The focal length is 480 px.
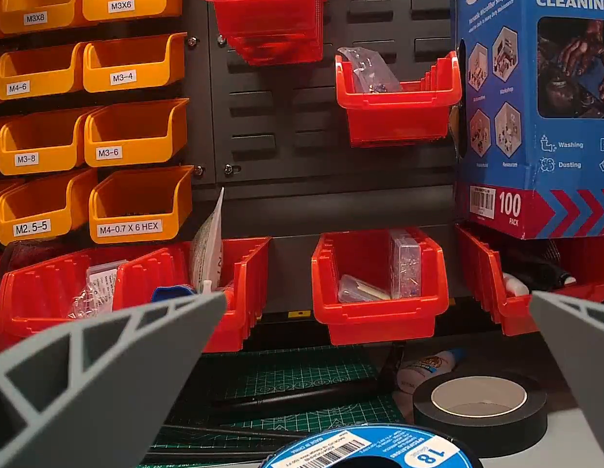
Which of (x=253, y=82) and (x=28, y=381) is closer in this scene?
(x=28, y=381)

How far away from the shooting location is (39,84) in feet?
1.575

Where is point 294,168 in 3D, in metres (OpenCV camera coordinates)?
(-0.011, -0.072, 0.544)

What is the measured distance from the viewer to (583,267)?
368 mm

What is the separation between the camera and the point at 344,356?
57.9 centimetres

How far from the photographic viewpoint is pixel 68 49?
1.653 ft

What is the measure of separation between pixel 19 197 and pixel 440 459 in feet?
1.647

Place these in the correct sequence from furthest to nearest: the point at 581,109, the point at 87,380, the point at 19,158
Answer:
the point at 19,158 > the point at 581,109 > the point at 87,380

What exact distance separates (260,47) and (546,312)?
0.405 metres

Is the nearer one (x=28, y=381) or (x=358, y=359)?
(x=28, y=381)

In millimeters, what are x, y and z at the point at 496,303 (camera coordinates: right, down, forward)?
(150, 58, 358)

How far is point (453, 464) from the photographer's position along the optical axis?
19.9 centimetres

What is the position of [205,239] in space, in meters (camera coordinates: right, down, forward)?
(-0.092, 0.007, 0.456)

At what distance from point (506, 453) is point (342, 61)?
334mm

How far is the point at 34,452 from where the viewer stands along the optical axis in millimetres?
65

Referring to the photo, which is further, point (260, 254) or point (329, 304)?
point (260, 254)

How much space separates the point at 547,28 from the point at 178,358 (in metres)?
0.328

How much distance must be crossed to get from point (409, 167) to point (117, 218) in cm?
31.5

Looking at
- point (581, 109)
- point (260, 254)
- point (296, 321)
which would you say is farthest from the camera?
point (296, 321)

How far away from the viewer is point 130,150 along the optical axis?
0.477 m

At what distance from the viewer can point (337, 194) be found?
1.780 ft

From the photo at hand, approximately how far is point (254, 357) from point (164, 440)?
208mm

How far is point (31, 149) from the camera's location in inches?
19.26
